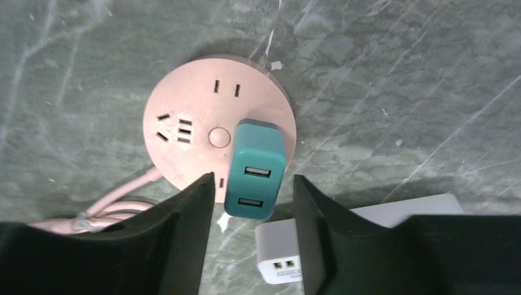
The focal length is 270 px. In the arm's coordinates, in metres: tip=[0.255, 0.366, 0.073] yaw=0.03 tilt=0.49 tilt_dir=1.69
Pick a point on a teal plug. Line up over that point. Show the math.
Teal plug: at (257, 165)
Spot straight below the gripper: (255, 179)
Gap right in the image ≈ 0.003 m
Gap up in the image ≈ 0.018 m
Image right, in the arm's axes = (cos(yaw), sin(yaw)) = (cos(0.03), sin(0.03)) = (1.000, 0.030)
Image up, in the arm's axes = (-sin(yaw), cos(yaw)) = (-0.030, 1.000)
Move = gap right * image right + gap up * image up = 0.003 * (1.000, 0.030) + 0.018 * (-0.030, 1.000) = (0.002, 0.018) m
Target = tip + move = (0.255, 0.366) + (0.002, 0.018) = (0.257, 0.384) m
Length of the move = sqrt(0.002^2 + 0.018^2) = 0.018 m
Lined up before the move (within 0.02 m)? 0.018 < 0.02, so yes
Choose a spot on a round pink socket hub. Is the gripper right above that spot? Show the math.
Round pink socket hub: at (219, 90)
Spot straight below the gripper: (255, 179)
Gap right in the image ≈ -0.024 m
Gap up in the image ≈ 0.044 m
Image right, in the arm's axes = (cos(yaw), sin(yaw)) = (cos(0.03), sin(0.03)) = (1.000, 0.030)
Image up, in the arm's axes = (-sin(yaw), cos(yaw)) = (-0.030, 1.000)
Move = gap right * image right + gap up * image up = -0.024 * (1.000, 0.030) + 0.044 * (-0.030, 1.000) = (-0.025, 0.043) m
Target = tip + move = (0.255, 0.366) + (-0.025, 0.043) = (0.230, 0.409) m
Length of the move = sqrt((-0.025)^2 + 0.043^2) = 0.050 m
Lined up (within 0.02 m)? 0.050 >= 0.02, so no
